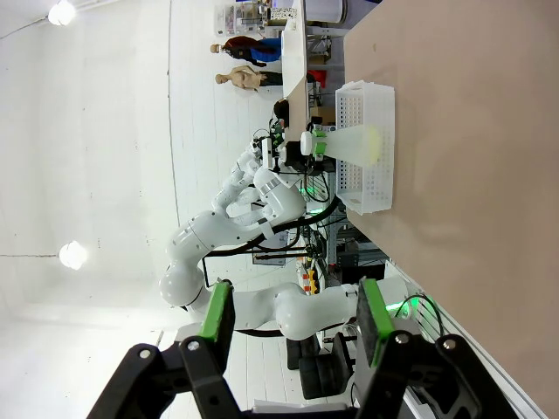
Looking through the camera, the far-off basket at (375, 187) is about 64.6 centimetres away.
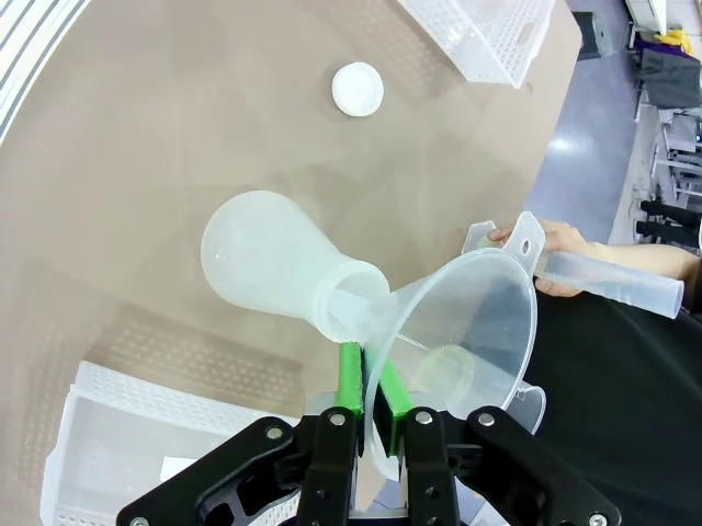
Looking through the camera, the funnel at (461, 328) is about 18.5 centimetres away.
